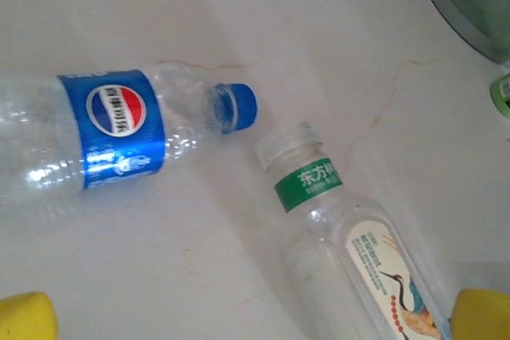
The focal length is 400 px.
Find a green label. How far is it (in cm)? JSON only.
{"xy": [315, 179], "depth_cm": 23.0}
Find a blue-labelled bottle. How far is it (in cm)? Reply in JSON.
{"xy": [44, 139], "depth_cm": 16.8}
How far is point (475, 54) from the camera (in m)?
0.45
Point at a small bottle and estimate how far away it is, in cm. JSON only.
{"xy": [351, 267], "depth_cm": 20.7}
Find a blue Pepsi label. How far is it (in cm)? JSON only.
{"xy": [116, 109], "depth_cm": 18.4}
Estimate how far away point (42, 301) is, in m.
0.09
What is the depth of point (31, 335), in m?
0.09
